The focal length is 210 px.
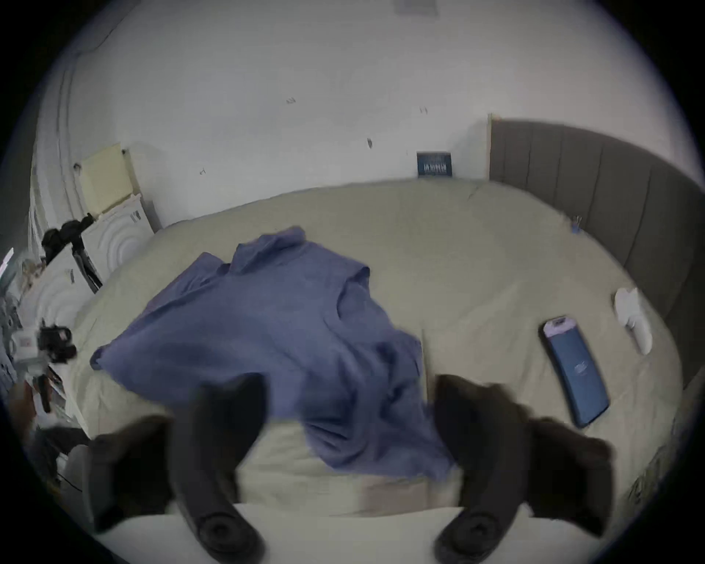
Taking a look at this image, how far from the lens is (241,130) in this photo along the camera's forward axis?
79.8 centimetres

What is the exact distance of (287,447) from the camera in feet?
0.496

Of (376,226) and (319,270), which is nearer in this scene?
(319,270)

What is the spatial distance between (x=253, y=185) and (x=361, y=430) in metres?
1.210

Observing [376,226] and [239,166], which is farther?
[239,166]

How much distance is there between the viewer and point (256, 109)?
2.402 ft

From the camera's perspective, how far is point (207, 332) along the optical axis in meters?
0.265

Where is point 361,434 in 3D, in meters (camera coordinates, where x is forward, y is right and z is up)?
(0.148, 0.007, -0.130)

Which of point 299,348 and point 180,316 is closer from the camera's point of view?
point 299,348

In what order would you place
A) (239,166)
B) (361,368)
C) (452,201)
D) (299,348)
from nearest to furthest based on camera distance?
(361,368) → (299,348) → (452,201) → (239,166)

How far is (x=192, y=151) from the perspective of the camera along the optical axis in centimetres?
83.5

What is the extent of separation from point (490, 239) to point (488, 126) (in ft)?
2.703

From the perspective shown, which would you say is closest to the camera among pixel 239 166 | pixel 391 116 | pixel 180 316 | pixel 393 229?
pixel 180 316

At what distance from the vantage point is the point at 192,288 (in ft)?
1.171

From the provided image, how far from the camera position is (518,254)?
1.021ft

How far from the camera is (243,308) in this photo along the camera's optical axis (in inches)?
11.52

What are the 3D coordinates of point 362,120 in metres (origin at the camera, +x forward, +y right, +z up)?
(0.785, 0.046, 0.754)

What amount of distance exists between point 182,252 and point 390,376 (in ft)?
2.506

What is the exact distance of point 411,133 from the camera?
31.66 inches

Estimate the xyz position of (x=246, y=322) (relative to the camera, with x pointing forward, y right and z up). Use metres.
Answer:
(0.273, -0.152, -0.058)

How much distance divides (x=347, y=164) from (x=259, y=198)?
1.724ft

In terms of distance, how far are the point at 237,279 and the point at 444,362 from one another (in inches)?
14.27

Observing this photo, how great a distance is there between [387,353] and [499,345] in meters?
0.138
